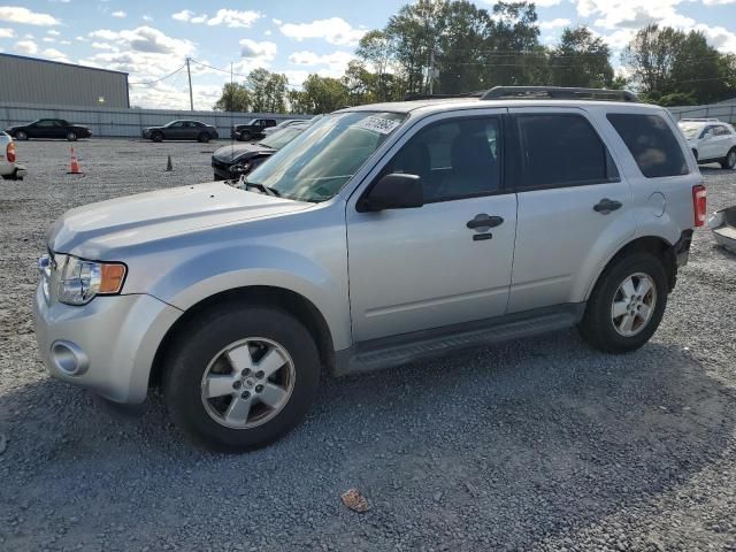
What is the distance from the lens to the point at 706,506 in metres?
2.87

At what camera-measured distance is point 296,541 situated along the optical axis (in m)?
2.60

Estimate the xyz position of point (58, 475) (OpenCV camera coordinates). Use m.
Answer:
(-1.60, 1.03, 3.01)

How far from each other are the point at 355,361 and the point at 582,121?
248 centimetres

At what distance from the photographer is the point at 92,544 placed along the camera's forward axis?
255cm

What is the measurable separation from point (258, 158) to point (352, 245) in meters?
8.65

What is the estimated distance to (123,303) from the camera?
285 centimetres

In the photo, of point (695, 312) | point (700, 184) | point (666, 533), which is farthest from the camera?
point (695, 312)

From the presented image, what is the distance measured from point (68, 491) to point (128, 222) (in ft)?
4.63

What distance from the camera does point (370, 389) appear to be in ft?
13.4

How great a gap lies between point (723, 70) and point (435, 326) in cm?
9081

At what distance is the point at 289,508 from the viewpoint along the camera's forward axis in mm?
2814

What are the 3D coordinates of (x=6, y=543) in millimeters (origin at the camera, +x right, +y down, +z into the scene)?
(-1567, 1158, 2535)

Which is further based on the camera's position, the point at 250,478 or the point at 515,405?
the point at 515,405

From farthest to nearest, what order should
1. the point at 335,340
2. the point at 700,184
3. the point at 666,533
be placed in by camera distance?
the point at 700,184 > the point at 335,340 > the point at 666,533

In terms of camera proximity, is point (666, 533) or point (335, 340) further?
point (335, 340)

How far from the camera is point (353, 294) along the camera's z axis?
11.2ft

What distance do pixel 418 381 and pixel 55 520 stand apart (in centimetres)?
236

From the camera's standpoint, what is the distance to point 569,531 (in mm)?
2674

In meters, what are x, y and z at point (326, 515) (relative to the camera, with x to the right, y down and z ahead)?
(-0.20, 1.14, 2.77)

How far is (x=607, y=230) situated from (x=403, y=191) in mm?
1836

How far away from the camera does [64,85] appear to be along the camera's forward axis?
60.8m

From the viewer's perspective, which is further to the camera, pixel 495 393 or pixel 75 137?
pixel 75 137
